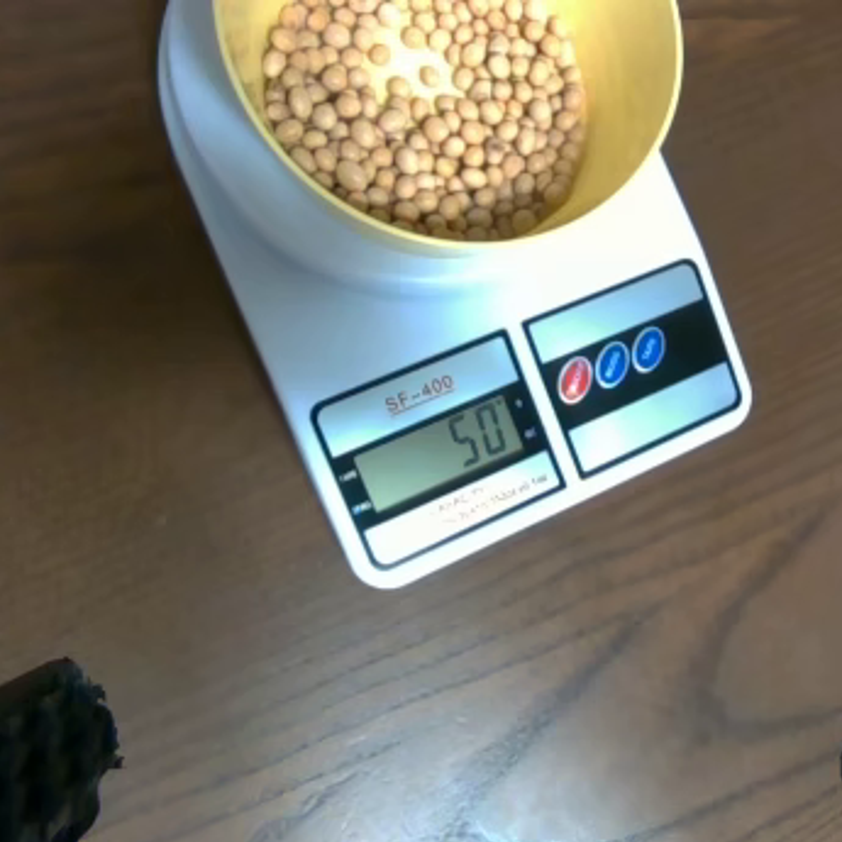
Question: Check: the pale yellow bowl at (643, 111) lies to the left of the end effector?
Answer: no

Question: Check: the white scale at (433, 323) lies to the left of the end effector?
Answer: yes

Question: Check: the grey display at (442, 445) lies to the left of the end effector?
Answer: yes

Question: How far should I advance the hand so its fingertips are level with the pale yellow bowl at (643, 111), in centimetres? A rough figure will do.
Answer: 17 cm more.

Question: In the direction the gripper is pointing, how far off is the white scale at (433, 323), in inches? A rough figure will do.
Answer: 7 in along the approach axis.

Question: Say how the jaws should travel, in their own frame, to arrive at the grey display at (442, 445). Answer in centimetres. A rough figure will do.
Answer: In the end effector's own frame, reaching the grey display at (442, 445) takes a move of 1 cm to the left, 4 cm down and 15 cm forward.

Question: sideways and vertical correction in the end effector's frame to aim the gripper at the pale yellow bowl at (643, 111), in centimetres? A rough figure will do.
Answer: The gripper should go 4 cm to the right and 6 cm up.

